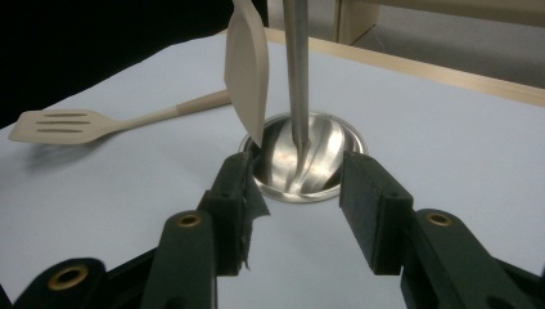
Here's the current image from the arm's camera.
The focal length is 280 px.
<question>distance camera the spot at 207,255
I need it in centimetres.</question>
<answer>5.8 centimetres</answer>
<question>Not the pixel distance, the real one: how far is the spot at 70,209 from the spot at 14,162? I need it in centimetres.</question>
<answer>12.8 centimetres</answer>
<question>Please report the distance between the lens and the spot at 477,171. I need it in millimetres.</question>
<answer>290 millimetres</answer>
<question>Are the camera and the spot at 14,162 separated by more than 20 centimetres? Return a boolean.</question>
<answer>True</answer>
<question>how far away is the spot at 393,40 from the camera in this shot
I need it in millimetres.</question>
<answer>1916 millimetres</answer>
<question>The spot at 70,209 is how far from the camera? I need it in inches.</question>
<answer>11.6 inches</answer>
